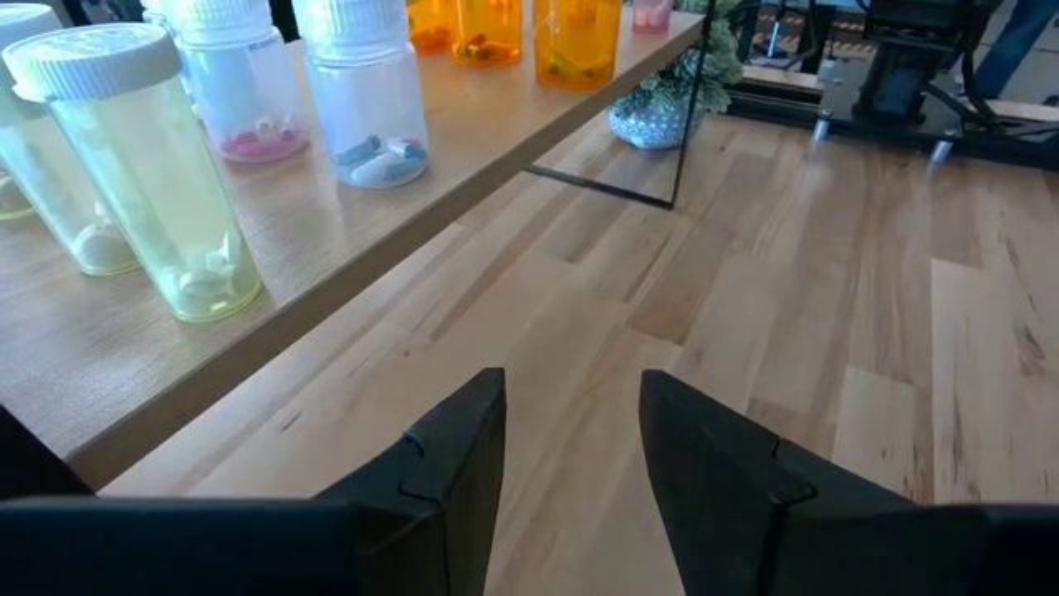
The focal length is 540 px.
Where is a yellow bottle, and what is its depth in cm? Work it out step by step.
Pixel: (571, 25)
Edge pixels: (535, 44), (616, 44)
Apparent size = 616 - 535 = 81 px
Actual size ≈ 3.9 cm
Depth = focal length × actual size / apparent size = 540 × 3.9 / 81 = 26.0 cm
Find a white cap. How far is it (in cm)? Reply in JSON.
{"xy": [105, 60], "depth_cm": 9.3}
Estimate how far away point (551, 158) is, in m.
0.525
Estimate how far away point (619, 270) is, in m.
0.384
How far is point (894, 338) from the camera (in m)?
0.328
